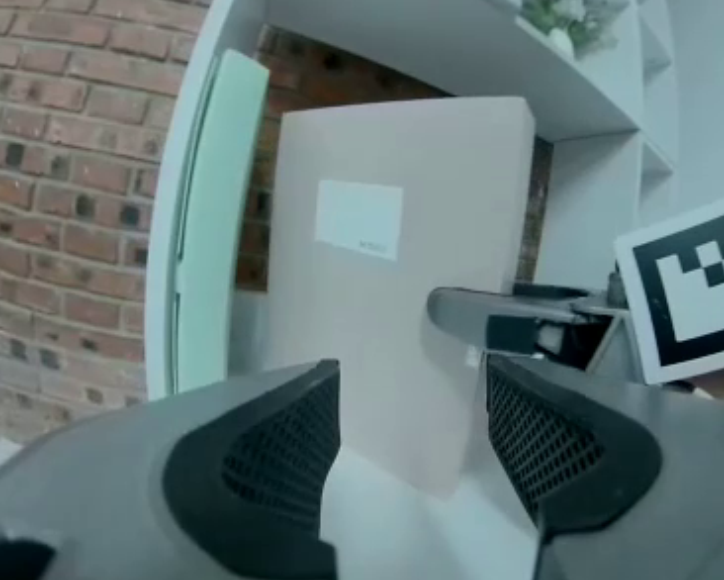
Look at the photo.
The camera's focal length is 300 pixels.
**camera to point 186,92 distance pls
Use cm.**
about 18 centimetres

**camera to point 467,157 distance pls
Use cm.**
about 18 centimetres

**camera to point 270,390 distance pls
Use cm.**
about 8 centimetres

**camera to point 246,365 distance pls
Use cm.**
about 48 centimetres

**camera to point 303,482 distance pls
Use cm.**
about 9 centimetres

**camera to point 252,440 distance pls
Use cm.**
about 6 centimetres

